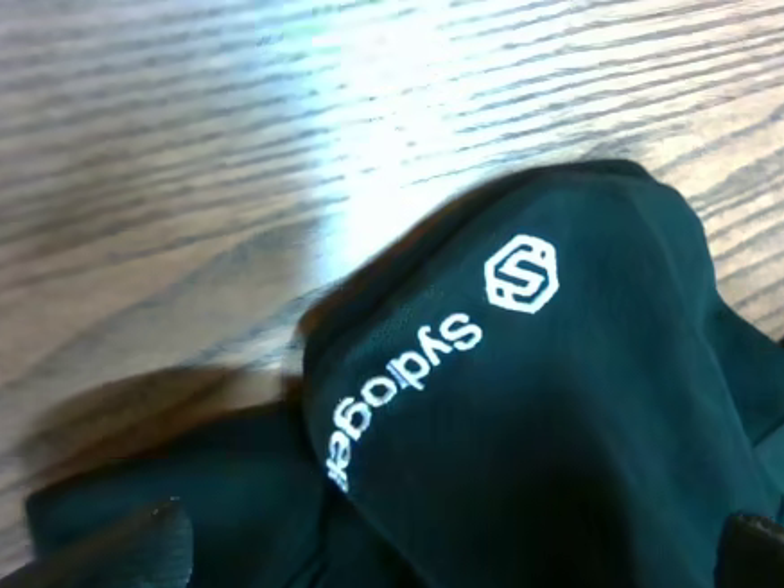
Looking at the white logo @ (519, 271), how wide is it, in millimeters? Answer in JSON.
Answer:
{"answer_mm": 17}
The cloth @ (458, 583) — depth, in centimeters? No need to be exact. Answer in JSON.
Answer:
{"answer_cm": 14}
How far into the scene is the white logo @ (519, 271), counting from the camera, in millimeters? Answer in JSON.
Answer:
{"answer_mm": 137}
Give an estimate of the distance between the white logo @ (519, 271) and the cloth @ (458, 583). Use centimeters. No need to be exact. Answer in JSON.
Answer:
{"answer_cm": 8}
